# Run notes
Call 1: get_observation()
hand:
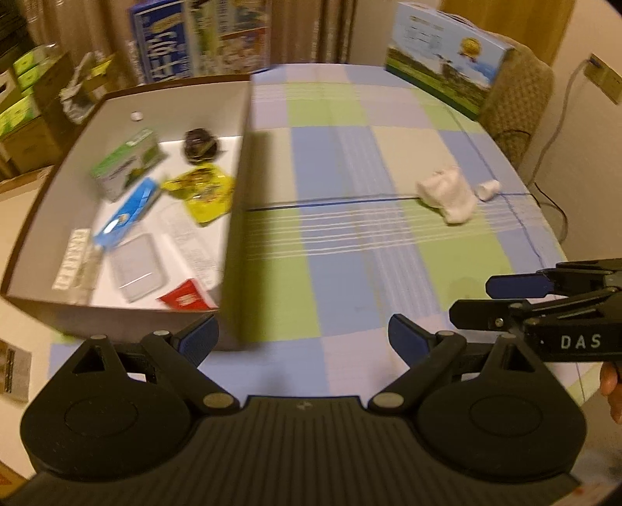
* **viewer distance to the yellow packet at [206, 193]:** 35.5 centimeters
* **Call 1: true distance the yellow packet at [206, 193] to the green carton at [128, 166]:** 13.2 centimeters
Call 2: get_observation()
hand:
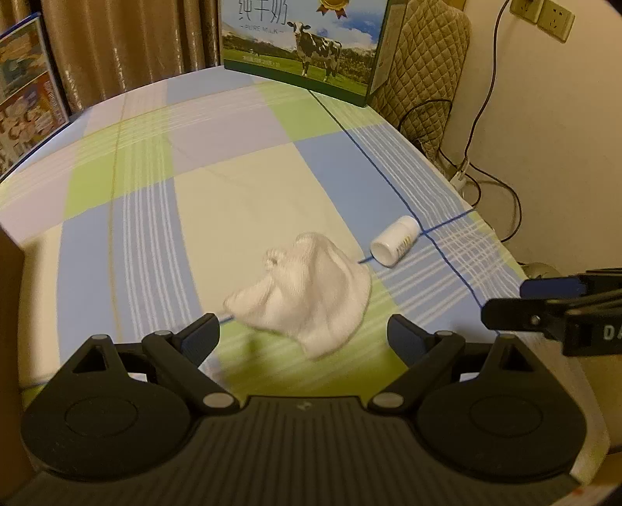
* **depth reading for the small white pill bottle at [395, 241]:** 23.2 centimeters
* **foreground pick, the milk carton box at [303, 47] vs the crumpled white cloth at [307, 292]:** the crumpled white cloth
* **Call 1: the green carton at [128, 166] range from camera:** 34.6 centimeters
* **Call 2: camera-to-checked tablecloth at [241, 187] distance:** 28.0 centimeters
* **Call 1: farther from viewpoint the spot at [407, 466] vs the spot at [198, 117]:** the spot at [198, 117]
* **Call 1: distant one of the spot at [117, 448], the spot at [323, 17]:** the spot at [323, 17]
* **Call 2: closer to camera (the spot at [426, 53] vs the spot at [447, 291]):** the spot at [447, 291]
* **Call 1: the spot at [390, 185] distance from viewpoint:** 40.1 centimeters
